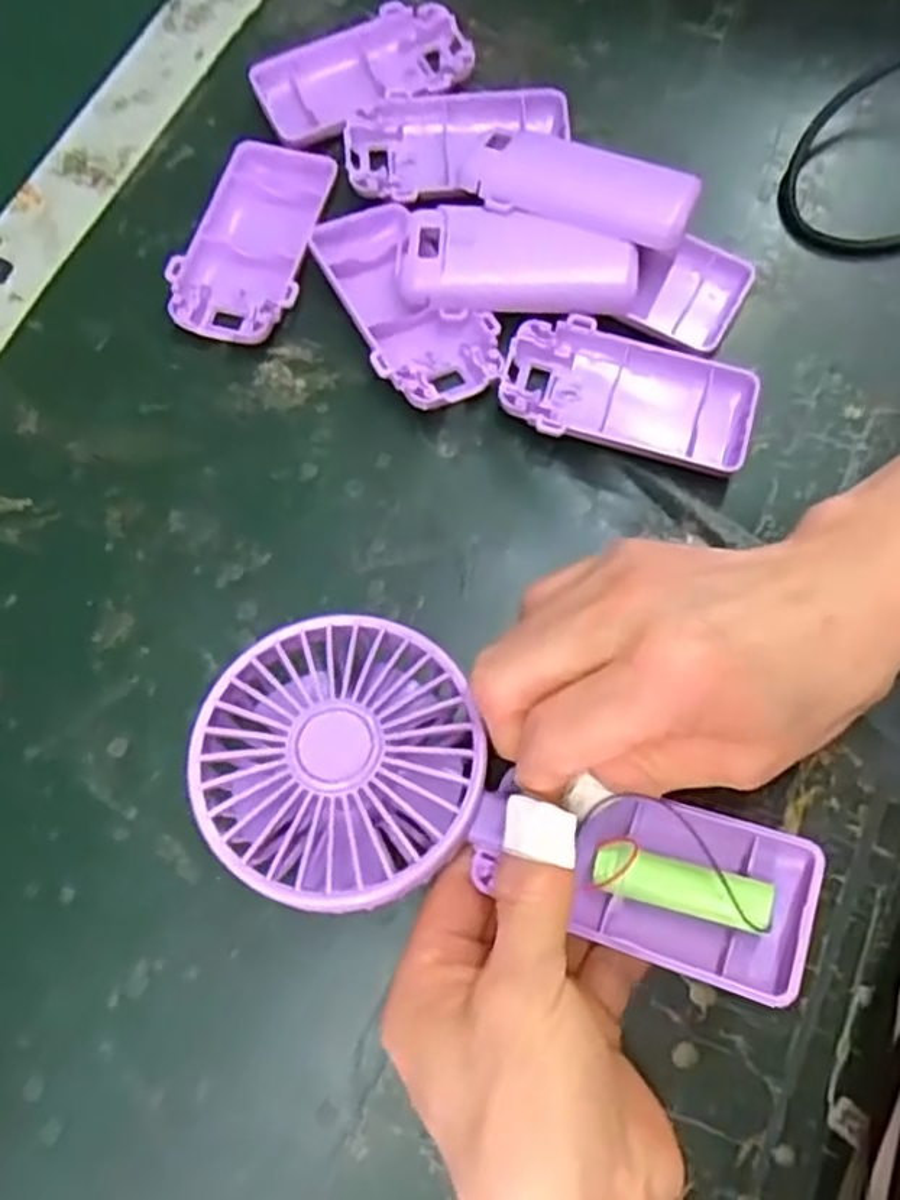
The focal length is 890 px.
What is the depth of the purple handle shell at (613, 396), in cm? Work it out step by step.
Edges: (504, 359), (755, 420)
True size: about 9.8 cm
Size in the image = sqrt((755 - 504)^2 + (420 - 359)^2) = 258 px
Distance from the camera = focal length * true size / size in the image = 890 * 9.8 / 258 = 33.8 cm
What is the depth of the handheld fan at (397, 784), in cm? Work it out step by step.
Edges: (190, 733), (826, 865)
True size: about 18.8 cm
Size in the image = sqrt((826 - 190)^2 + (865 - 733)^2) = 650 px
Distance from the camera = focal length * true size / size in the image = 890 * 18.8 / 650 = 25.7 cm
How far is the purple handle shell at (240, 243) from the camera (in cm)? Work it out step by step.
Edges: (275, 145), (212, 340)
True size: about 8.3 cm
Size in the image = sqrt((275 - 212)^2 + (340 - 145)^2) = 205 px
Distance from the camera = focal length * true size / size in the image = 890 * 8.3 / 205 = 36.0 cm
